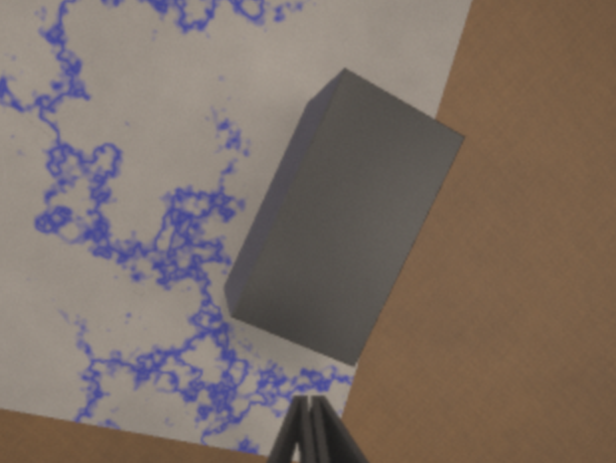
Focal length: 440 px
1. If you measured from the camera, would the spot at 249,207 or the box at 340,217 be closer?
the box at 340,217
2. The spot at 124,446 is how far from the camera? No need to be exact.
19cm
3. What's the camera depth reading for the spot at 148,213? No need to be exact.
19cm
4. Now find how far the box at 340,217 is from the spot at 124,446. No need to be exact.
15cm
